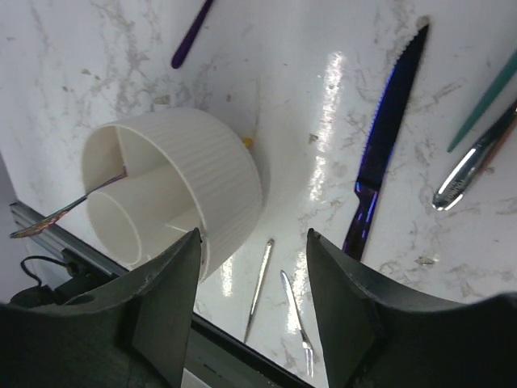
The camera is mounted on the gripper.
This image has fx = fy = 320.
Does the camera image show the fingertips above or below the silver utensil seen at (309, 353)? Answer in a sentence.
In the camera image, the fingertips are above the silver utensil seen at (309, 353).
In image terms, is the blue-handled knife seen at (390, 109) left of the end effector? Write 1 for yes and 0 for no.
0
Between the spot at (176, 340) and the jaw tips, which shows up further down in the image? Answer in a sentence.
The spot at (176, 340) is further down in the image.
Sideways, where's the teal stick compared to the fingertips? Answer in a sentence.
The sideways correction needed to align the end effector with the teal stick is 0.135 m right.
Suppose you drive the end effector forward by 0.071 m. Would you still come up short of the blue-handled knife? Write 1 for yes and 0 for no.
1
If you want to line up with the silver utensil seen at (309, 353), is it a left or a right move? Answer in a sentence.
To line up with the silver utensil seen at (309, 353), the gripper must shift right.
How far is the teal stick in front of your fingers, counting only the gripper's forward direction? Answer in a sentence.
Moving straight along its axis, the tool tip reaches the level of the teal stick after 0.075 m.
